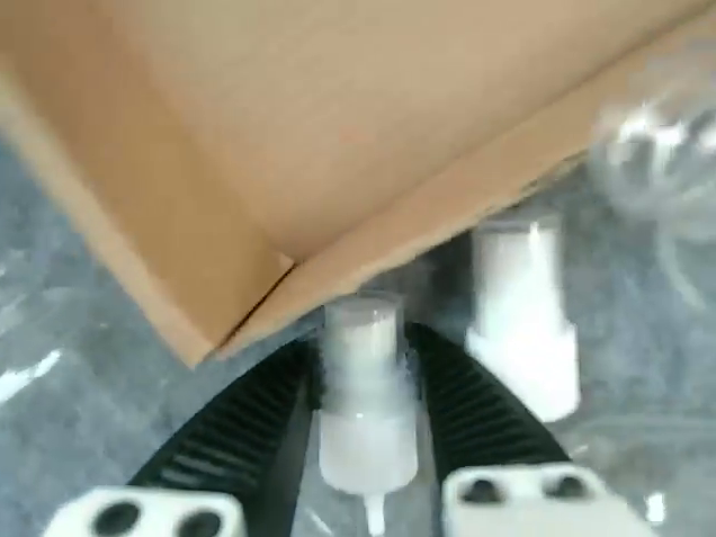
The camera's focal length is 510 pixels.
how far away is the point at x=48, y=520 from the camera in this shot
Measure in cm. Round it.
~15 cm
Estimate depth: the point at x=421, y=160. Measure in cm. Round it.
~11 cm
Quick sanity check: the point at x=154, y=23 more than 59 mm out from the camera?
yes
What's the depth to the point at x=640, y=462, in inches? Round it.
~5 in
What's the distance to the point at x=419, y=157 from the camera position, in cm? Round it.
~11 cm
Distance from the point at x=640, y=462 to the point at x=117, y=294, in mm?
~134 mm
